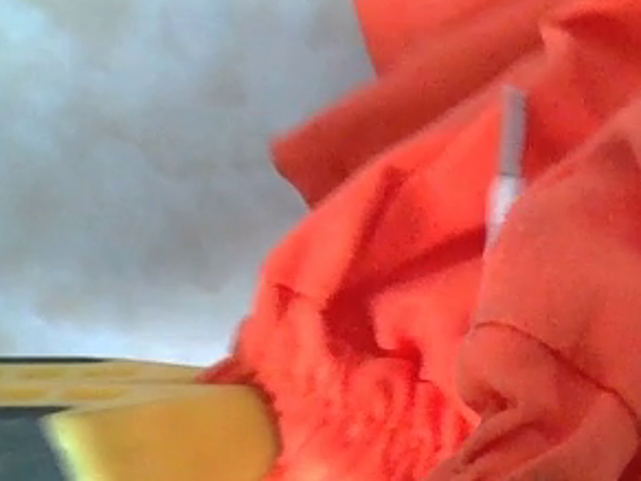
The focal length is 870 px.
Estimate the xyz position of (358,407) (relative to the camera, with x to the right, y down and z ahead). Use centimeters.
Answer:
(0.7, 3.0, 15.6)

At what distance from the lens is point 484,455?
0.283 feet

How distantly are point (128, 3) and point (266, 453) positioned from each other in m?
0.240

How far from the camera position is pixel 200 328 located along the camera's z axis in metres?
0.307

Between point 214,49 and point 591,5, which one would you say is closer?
point 591,5

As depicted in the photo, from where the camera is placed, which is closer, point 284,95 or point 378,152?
point 378,152

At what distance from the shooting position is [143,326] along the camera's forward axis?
32.0 centimetres

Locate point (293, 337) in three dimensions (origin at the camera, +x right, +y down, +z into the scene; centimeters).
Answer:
(-0.5, 1.8, 15.8)

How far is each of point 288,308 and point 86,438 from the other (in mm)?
45

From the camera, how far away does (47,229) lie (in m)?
0.350

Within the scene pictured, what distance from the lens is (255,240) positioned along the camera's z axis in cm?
30.3

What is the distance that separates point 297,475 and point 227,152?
17.4 centimetres

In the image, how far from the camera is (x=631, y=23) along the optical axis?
0.213 metres

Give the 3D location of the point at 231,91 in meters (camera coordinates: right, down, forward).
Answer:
(-0.031, -0.053, 0.317)

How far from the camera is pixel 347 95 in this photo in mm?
277

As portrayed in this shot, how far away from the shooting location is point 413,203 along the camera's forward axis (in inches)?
6.47

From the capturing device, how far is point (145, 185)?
1.082 feet

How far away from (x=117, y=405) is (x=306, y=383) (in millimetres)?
35

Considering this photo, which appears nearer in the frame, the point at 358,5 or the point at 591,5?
the point at 591,5

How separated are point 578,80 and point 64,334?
0.218 metres

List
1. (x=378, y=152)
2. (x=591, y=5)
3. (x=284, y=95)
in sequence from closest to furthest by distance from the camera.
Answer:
(x=591, y=5) → (x=378, y=152) → (x=284, y=95)

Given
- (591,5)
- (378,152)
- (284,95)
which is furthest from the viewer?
(284,95)

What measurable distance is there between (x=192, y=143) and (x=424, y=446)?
7.66 inches
